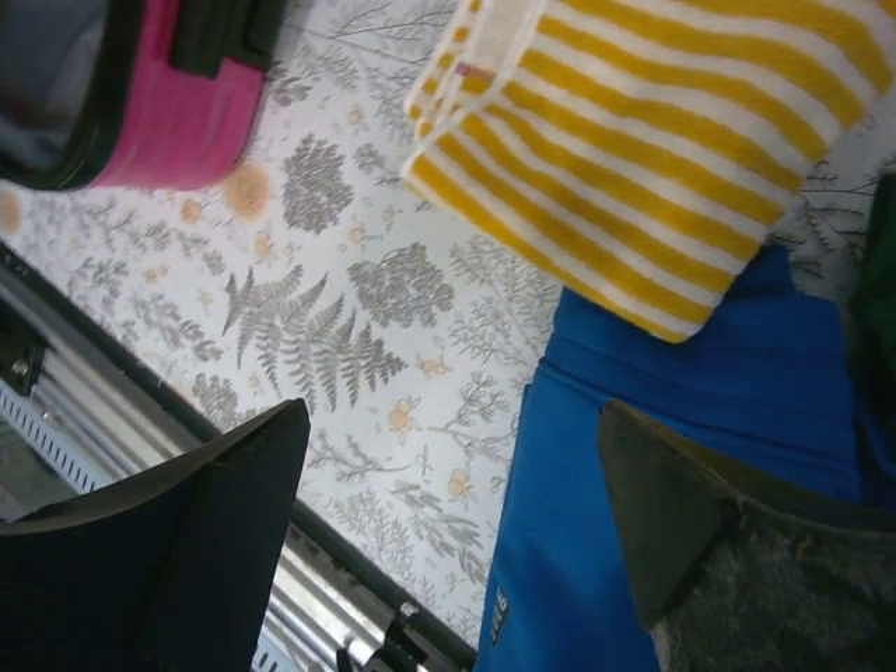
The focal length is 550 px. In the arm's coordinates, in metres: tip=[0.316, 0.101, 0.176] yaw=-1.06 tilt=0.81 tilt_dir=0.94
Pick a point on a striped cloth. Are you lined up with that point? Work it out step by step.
Striped cloth: at (658, 154)
Where the gripper would land, going straight down: (563, 341)
Error right in the picture: about 0.043 m
Error up in the picture: about 0.083 m
Picture right, in the arm's axes = (cos(yaw), sin(yaw)) = (cos(-1.06), sin(-1.06)) = (0.489, -0.872)
Picture up, in the arm's axes = (-sin(yaw), cos(yaw)) = (0.872, 0.489)
Move = error right * picture right + error up * picture up = 0.043 * (0.489, -0.872) + 0.083 * (0.872, 0.489) = (0.093, 0.003) m
Goal = tip + move = (0.316, 0.101) + (0.093, 0.003) = (0.409, 0.104) m
Distance to move = sqrt(0.093^2 + 0.003^2) = 0.093 m
Lined up (within 0.02 m)? 0.093 >= 0.02, so no
